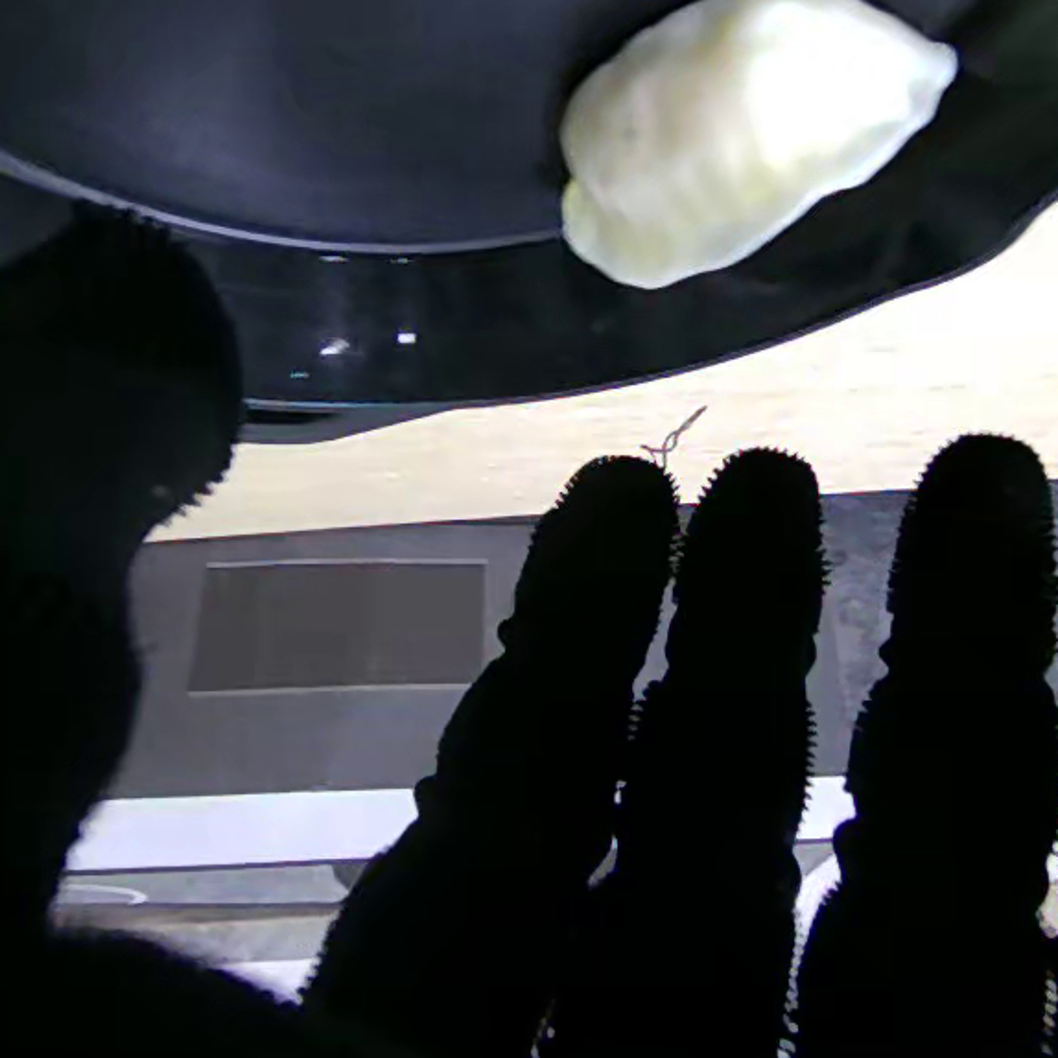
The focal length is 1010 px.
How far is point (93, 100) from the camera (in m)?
0.16
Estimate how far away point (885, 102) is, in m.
0.16
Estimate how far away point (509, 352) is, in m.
0.22
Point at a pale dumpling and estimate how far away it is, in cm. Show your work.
Location: (756, 104)
Edge pixels: (564, 226), (892, 17)
Apparent span = √((892 − 564)² + (226 − 17)²) = 389 px
Real span ≈ 6.3 cm
Distance from the camera = focal length × real span / apparent span = 1010 × 6.3 / 389 = 16.4 cm
